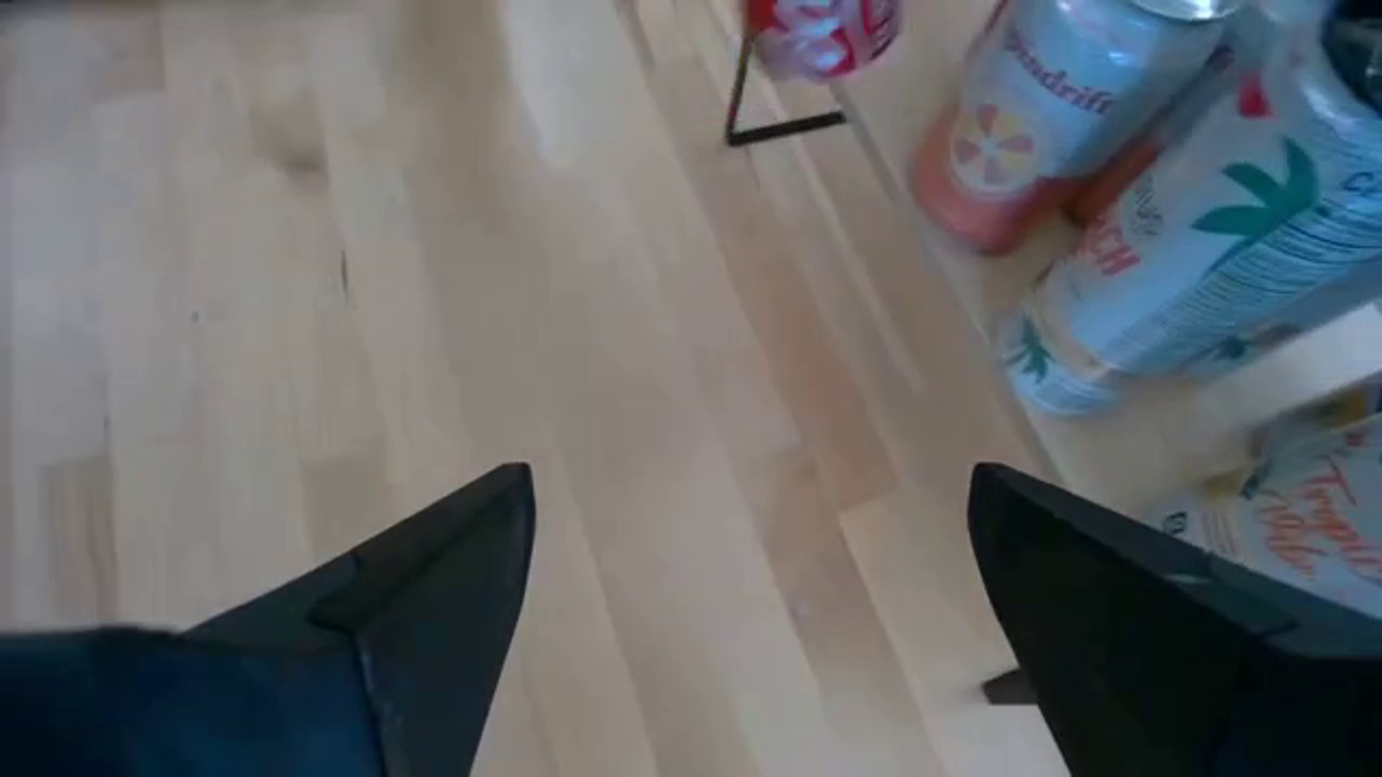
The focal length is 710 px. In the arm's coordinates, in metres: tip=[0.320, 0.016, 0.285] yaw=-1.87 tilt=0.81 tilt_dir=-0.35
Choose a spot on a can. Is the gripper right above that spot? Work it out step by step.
Can: at (817, 35)
Going straight down, the gripper lands at: (680, 662)
Error right in the picture ≈ 0.044 m
Error up in the picture ≈ 0.219 m
Picture right, in the arm's axes = (cos(yaw), sin(yaw)) = (cos(-1.87), sin(-1.87)) = (-0.295, -0.956)
Picture up, in the arm's axes = (-sin(yaw), cos(yaw)) = (0.956, -0.295)
Move = error right × picture right + error up × picture up = 0.044 × (-0.295, -0.956) + 0.219 × (0.956, -0.295) = (0.196, -0.107) m
New position = tip + move = (0.320, 0.016) + (0.196, -0.107) = (0.516, -0.091) m
Length of the move = √(0.196² + (-0.107)²) = 0.223 m
Lined up (within 0.02 m)? 0.223 ≥ 0.02, so no
